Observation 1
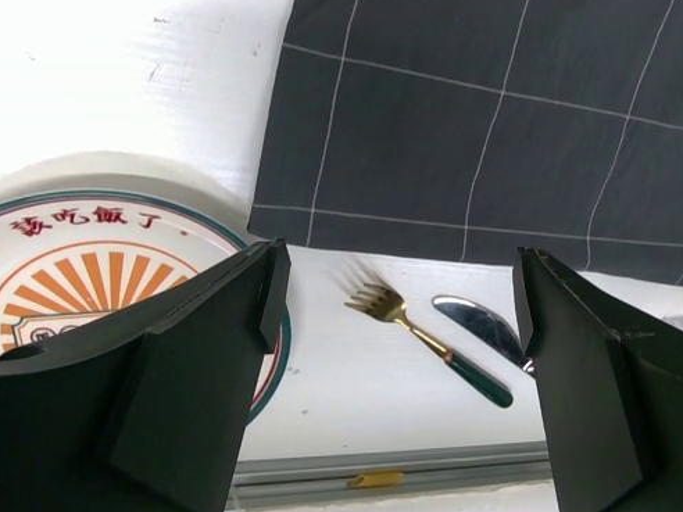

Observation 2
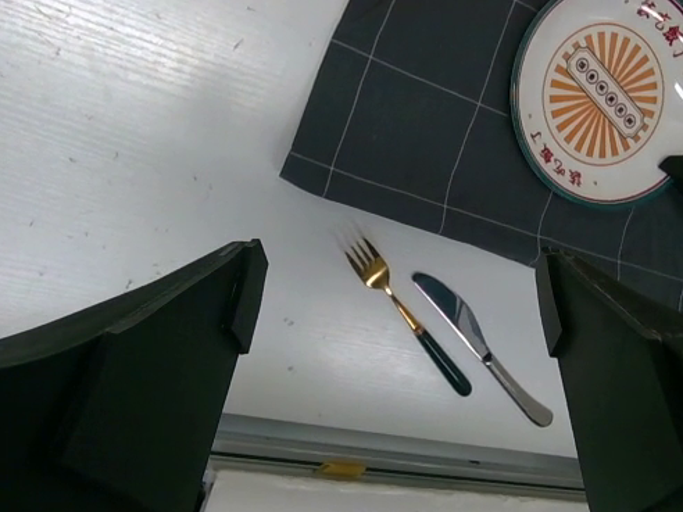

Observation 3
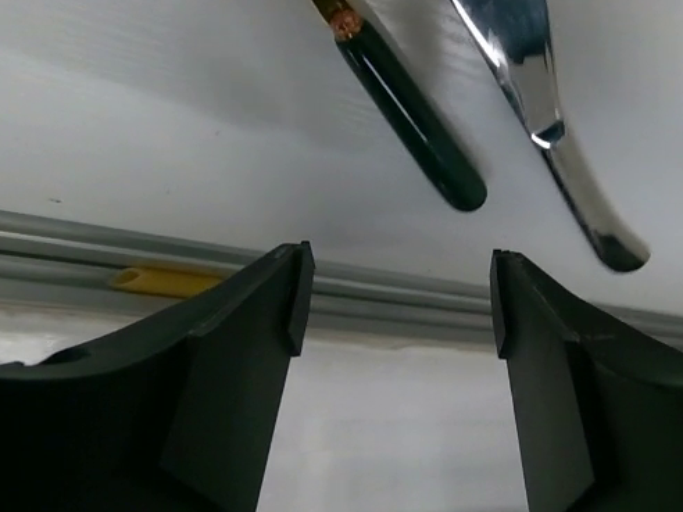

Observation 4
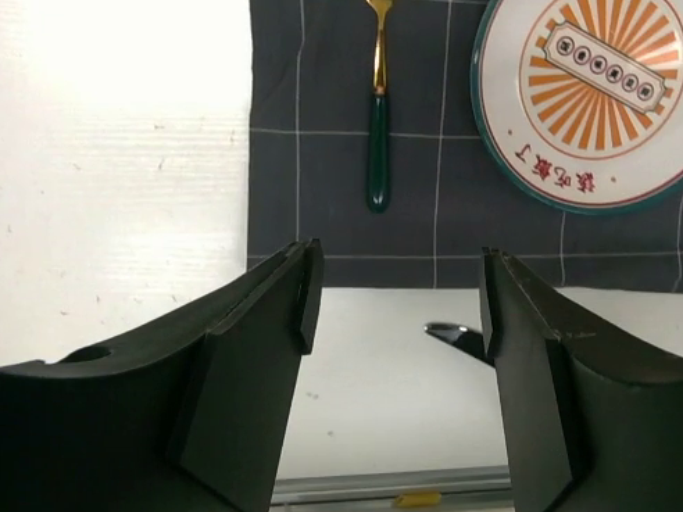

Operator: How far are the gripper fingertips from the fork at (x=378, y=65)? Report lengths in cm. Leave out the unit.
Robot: 23.0
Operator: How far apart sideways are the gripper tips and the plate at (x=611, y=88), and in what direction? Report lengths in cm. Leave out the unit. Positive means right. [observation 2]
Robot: 17.5
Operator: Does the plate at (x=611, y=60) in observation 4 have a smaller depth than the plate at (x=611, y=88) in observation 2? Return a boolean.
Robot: true
